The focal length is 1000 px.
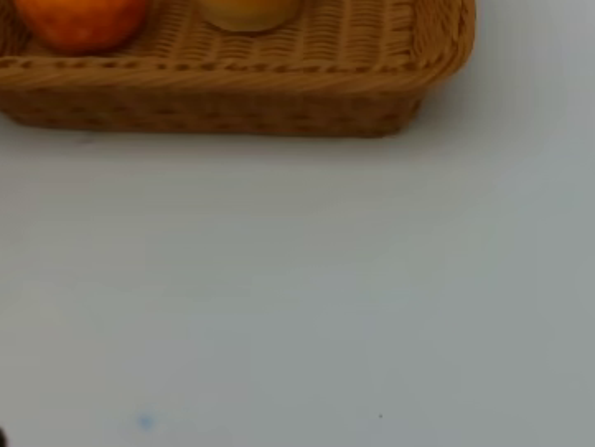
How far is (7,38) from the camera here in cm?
59.8

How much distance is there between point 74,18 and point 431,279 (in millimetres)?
252

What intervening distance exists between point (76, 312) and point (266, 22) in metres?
0.213

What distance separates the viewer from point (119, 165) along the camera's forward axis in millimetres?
550

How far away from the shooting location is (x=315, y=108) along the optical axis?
0.521 m

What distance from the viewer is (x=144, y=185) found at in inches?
21.23

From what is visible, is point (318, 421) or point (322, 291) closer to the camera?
point (318, 421)

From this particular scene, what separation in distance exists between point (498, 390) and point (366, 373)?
58 millimetres

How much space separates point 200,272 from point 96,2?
0.581 ft

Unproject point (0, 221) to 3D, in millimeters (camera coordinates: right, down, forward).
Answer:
(-152, -1, 529)

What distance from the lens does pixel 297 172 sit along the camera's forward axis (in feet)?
1.763

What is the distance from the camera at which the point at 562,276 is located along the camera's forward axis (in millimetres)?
475

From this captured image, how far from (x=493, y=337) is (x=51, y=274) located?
0.216 metres

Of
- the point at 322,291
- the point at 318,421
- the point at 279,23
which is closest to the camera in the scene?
the point at 318,421

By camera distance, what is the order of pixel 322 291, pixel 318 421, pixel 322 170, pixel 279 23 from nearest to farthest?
pixel 318 421 → pixel 322 291 → pixel 322 170 → pixel 279 23

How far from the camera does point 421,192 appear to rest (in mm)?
520

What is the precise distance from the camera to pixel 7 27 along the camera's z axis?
23.61 inches

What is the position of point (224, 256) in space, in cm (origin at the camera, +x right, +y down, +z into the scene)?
(-3.6, 1.6, 50.1)

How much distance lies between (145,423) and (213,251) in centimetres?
9.8

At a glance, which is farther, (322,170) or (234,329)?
(322,170)

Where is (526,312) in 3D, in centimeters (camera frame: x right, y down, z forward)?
(10.7, 4.2, 46.3)

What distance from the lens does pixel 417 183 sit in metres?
0.524

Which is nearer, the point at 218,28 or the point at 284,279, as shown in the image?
the point at 284,279
